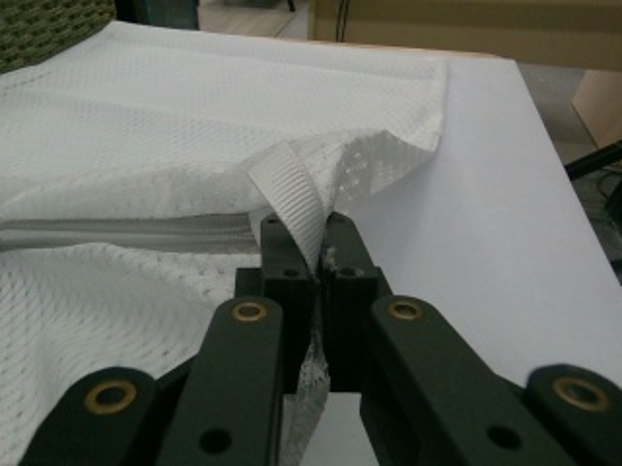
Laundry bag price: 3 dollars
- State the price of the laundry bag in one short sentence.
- The laundry bag costs 3 dollars.
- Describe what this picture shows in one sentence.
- A black robotic gripper pinches part of a white mesh fabric item with a zipper, which lies on a white tabletop.
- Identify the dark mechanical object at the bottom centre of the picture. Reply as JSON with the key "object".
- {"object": "robotic gripper"}
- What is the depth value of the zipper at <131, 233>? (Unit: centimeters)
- 21.3 centimetres
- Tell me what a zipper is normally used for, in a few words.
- Opening and closing fabric items
